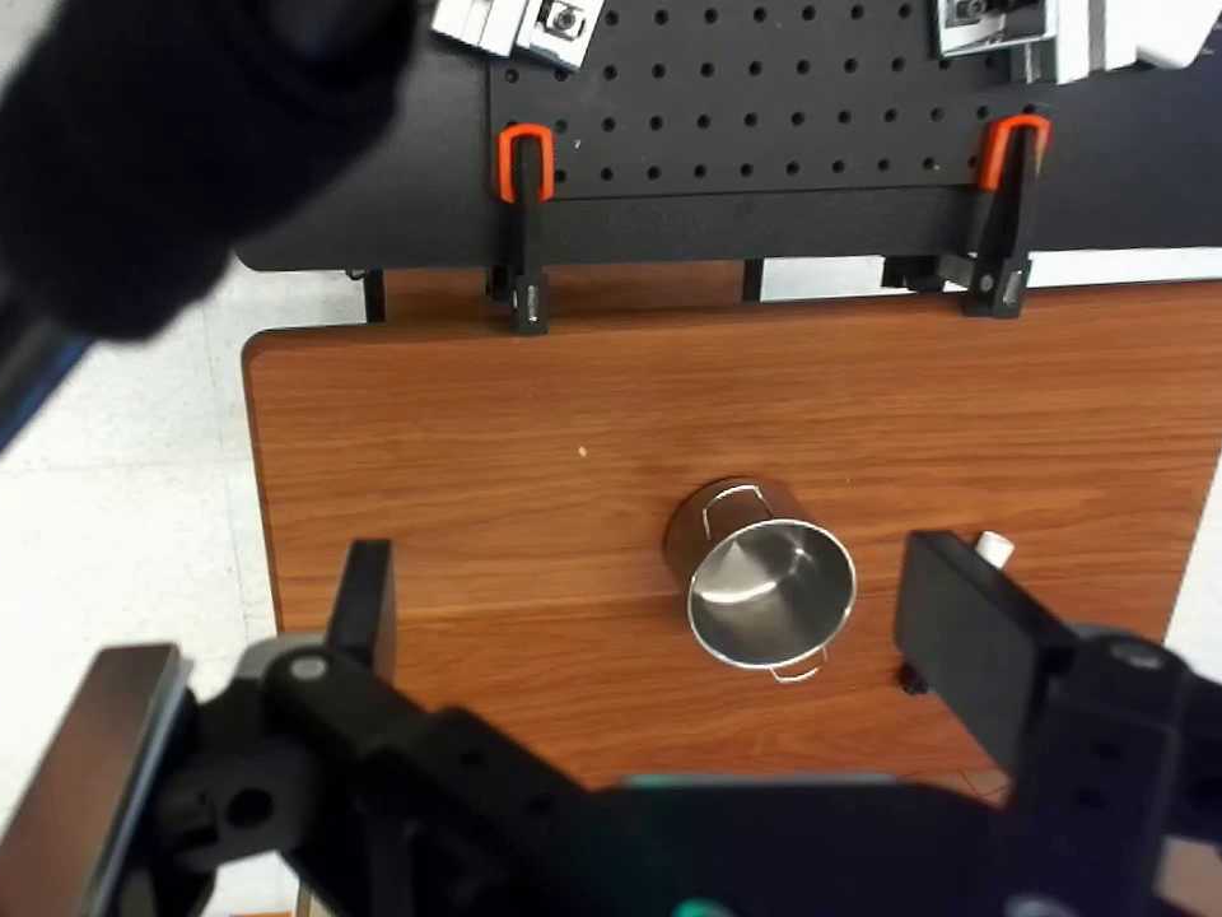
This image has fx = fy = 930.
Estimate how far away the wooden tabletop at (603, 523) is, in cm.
60.5
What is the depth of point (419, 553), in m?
0.576
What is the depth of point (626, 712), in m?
0.639
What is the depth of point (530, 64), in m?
0.478
